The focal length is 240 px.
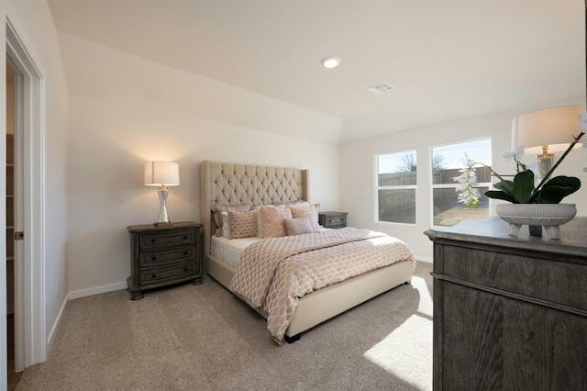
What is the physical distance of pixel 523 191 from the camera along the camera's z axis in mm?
904

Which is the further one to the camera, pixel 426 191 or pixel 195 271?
pixel 426 191

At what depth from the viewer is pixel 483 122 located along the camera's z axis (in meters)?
3.60

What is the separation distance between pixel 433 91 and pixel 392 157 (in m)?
1.53

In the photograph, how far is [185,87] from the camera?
3.16 m

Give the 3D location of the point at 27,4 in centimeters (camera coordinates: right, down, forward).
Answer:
(-168, -121, 152)

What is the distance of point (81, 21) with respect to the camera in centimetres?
214

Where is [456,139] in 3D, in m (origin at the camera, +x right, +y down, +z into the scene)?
(2.62, -0.89, 3.86)

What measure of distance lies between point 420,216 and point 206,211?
3.62 m

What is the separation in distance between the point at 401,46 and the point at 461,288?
244cm

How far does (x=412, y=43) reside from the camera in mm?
2367

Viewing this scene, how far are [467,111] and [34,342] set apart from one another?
539 cm

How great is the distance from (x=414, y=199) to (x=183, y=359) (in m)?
4.23

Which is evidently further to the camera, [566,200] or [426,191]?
[426,191]

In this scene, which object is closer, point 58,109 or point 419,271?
point 58,109

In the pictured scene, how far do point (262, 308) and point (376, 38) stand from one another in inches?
108

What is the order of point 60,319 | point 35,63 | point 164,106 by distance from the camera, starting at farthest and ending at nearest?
point 164,106 > point 60,319 > point 35,63

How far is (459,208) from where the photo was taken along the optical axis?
13.0 feet

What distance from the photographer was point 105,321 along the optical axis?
229cm

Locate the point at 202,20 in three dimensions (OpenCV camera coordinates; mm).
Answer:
(-797, -1526, 2096)

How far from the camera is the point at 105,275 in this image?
299 cm

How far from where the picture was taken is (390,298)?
2.76 metres

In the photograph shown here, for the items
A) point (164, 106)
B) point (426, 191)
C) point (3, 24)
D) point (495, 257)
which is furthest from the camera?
point (426, 191)
